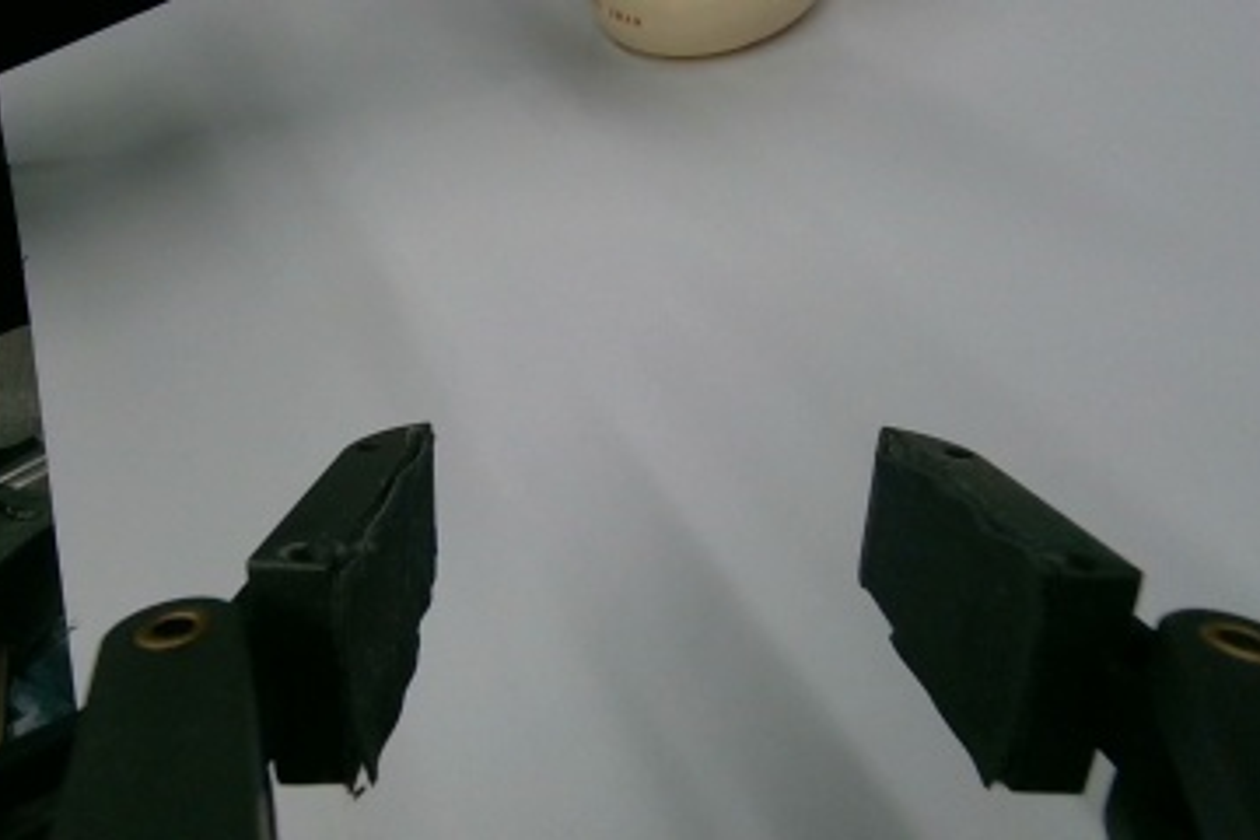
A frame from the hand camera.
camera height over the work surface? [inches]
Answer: 7.0
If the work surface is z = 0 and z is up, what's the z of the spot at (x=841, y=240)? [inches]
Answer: 0.0
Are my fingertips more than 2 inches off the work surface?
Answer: Yep.
